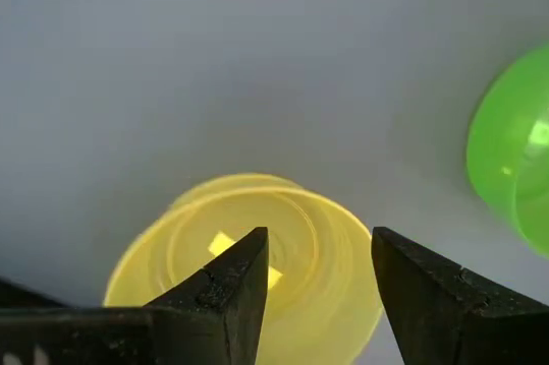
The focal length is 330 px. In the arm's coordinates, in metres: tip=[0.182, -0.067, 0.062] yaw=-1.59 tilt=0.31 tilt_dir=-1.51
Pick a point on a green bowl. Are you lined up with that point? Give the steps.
Green bowl: pixel (548, 151)
Spot straight below the gripper: (274, 187)
Gap right in the image ≈ 0.162 m
Gap up in the image ≈ 0.010 m
Image right, in the arm's axes = (cos(yaw), sin(yaw)) = (cos(-1.59), sin(-1.59)) = (-0.019, -1.000)
Image up, in the arm's axes = (-sin(yaw), cos(yaw)) = (1.000, -0.019)
Move = gap right · image right + gap up · image up = 0.162 · (-0.019, -1.000) + 0.010 · (1.000, -0.019) = (0.007, -0.162) m
Target = tip + move = (0.182, -0.067) + (0.007, -0.162) = (0.189, -0.229) m
Distance to move = √(0.007² + (-0.162)²) = 0.162 m
Lined up (within 0.02 m)? 0.162 ≥ 0.02, so no
